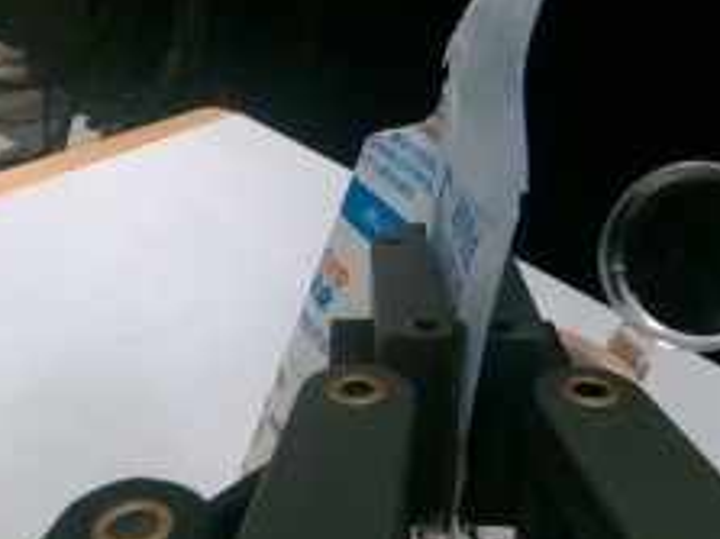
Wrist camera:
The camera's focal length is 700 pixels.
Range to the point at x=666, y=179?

298 millimeters

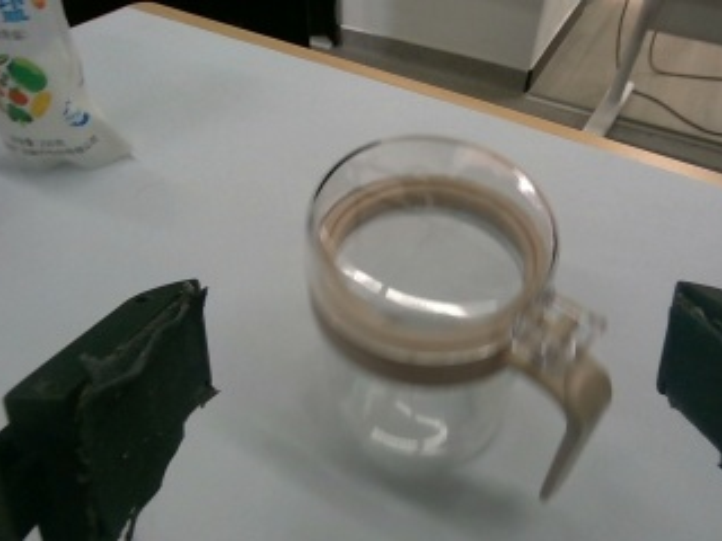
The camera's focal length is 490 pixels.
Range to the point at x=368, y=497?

200 millimeters

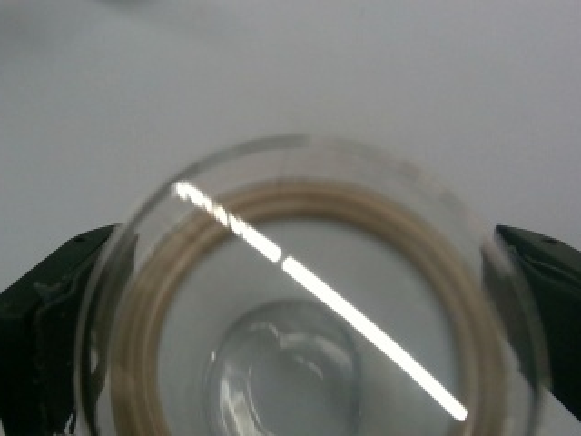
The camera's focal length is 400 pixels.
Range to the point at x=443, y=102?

229 millimeters

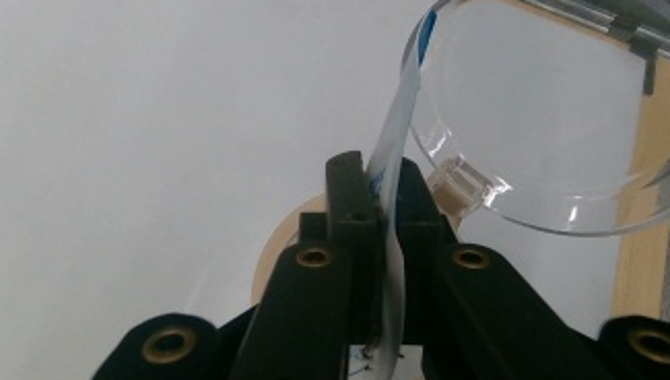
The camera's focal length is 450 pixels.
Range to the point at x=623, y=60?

310 millimeters

